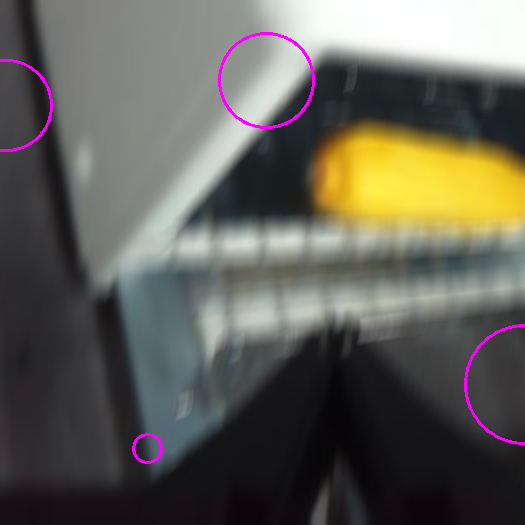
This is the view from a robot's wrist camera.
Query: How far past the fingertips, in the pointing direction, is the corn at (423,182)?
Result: 15.6 centimeters from the fingertips.
